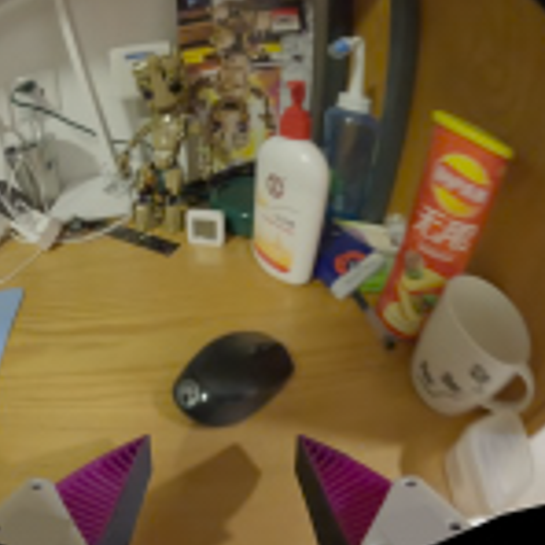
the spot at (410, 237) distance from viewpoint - 25.5 cm.
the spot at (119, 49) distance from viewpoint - 33.4 cm.
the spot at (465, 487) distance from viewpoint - 16.3 cm.
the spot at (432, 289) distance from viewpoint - 25.4 cm.
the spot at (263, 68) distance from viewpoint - 39.2 cm.
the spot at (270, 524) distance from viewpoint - 16.5 cm.
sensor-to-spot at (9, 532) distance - 4.3 cm.
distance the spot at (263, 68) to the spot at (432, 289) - 36.1 cm.
